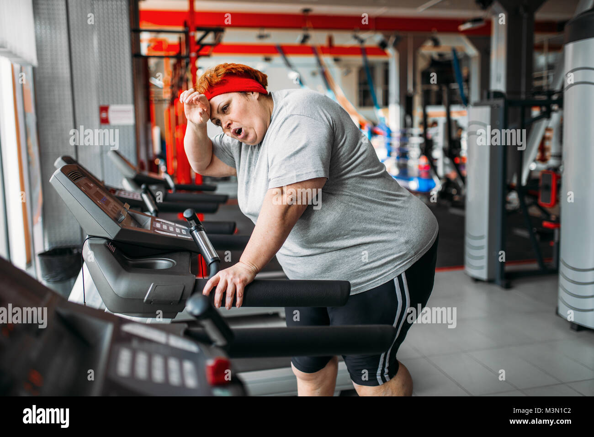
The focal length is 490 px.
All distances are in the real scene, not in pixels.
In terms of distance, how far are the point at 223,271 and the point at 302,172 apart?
0.28m

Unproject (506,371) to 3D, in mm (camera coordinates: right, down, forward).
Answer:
(1078, 786, 2539)

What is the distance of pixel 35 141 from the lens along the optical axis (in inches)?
131

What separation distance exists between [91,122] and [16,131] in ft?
1.57

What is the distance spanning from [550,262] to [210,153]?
413 cm

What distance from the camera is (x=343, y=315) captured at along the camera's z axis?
1391mm

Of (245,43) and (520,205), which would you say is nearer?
(520,205)

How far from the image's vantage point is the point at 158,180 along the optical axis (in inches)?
115

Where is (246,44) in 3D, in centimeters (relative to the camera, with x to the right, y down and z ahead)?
(-144, -494, 1398)

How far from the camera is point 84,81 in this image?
3.50m

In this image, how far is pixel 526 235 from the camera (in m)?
5.68

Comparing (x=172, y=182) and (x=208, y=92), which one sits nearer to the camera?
(x=208, y=92)

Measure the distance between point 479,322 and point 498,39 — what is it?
6407mm

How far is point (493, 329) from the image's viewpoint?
10.2 feet

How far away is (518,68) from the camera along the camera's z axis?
807cm

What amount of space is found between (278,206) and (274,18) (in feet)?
35.9

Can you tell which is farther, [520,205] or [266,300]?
[520,205]

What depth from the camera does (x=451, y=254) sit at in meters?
5.07

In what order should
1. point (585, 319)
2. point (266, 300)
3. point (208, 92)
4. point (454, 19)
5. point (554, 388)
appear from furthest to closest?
point (454, 19)
point (585, 319)
point (554, 388)
point (208, 92)
point (266, 300)

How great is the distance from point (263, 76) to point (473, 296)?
9.82ft

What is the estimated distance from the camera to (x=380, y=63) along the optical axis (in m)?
19.1

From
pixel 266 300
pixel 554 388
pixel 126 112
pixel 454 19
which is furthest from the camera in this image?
pixel 454 19

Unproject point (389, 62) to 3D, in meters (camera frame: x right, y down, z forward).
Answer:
(3.56, -6.05, 19.14)
